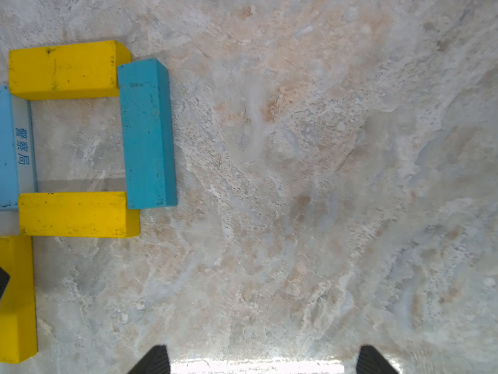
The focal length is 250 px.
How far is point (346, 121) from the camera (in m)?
0.156
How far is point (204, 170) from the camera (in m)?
0.174
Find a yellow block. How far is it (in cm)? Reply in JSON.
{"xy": [73, 71], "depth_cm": 17.4}
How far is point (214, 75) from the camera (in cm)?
17.1
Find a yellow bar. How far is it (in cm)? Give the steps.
Pixel: (73, 214)
Endpoints: (79, 192), (79, 236)
Size in the image = 236 - 192 = 44 px
Actual size ~ 2.9 cm
Depth = focal length * actual size / size in the image = 250 * 2.9 / 44 = 16.5 cm
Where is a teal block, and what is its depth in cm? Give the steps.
Pixel: (143, 77)
Endpoints: (123, 135), (172, 131)
Size in the image = sqrt((172 - 123)**2 + (135 - 131)**2) = 49 px
Actual size ~ 3.2 cm
Depth = focal length * actual size / size in the image = 250 * 3.2 / 49 = 16.3 cm
